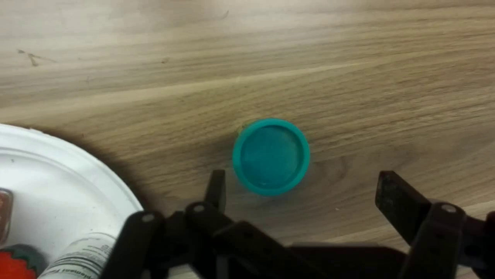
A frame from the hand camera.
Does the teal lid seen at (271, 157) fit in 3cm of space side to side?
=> No.
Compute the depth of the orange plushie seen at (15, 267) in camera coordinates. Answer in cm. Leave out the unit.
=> 19.6
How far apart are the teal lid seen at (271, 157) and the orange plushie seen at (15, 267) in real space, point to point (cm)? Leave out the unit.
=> 19.2
